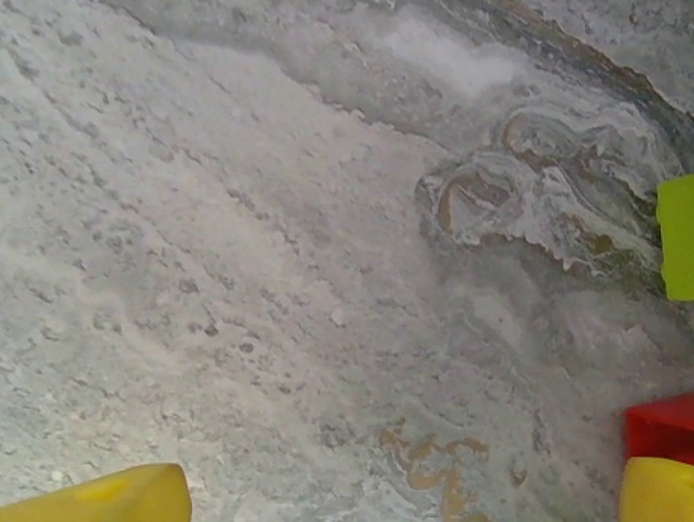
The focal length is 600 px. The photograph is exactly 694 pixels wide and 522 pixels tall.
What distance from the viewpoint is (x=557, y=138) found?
15.2 cm

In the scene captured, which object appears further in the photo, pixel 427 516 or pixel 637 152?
pixel 637 152

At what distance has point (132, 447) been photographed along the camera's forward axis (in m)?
0.122

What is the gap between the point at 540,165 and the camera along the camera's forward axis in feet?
0.492

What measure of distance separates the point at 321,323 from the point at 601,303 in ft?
0.246

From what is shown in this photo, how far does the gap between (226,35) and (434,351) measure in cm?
8.5

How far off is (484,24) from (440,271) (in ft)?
0.210

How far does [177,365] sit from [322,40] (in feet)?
0.260

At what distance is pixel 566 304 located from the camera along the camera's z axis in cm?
14.9

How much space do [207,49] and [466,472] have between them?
11.3 centimetres

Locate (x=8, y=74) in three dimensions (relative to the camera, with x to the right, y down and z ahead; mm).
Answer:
(-66, -37, 122)

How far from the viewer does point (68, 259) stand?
12.2 cm

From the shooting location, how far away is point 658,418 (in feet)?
0.451

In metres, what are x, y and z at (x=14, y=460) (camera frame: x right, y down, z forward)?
(-0.064, 0.038, 0.117)

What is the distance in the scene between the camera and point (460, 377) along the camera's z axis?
141 mm

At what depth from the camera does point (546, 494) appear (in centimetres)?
14.4

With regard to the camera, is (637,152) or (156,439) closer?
(156,439)

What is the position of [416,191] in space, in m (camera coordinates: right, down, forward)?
(0.017, -0.017, 0.141)

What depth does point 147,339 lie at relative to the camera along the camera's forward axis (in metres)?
0.125

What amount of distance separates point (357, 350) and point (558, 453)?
0.059m
